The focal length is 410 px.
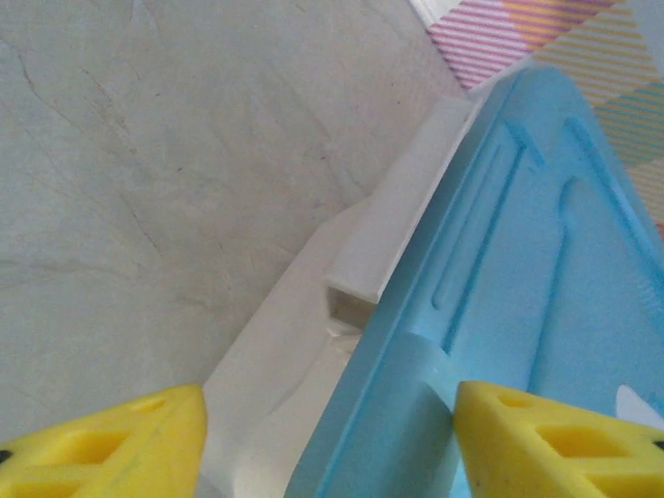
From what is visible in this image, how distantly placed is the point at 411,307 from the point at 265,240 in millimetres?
195

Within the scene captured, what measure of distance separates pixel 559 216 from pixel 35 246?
9.56 inches

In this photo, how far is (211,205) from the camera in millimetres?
265

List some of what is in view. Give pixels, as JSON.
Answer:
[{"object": "white tub wall", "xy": [292, 363]}]

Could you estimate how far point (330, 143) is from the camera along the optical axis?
339mm

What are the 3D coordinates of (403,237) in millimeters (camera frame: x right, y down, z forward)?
(21, -4, 111)

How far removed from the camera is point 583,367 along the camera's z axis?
14.3cm

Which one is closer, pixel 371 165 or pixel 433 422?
pixel 433 422

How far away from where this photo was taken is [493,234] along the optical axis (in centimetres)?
12.6

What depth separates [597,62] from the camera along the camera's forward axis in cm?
41.2

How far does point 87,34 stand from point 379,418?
271 mm

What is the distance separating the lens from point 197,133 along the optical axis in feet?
0.88

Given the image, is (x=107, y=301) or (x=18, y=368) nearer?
(x=18, y=368)

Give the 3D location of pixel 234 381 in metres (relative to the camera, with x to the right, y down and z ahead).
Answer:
(-0.055, 0.079, 0.245)

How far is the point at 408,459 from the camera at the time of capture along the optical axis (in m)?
0.09

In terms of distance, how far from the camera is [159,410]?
75 millimetres

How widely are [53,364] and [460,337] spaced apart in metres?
0.20

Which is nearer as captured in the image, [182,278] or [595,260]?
[595,260]
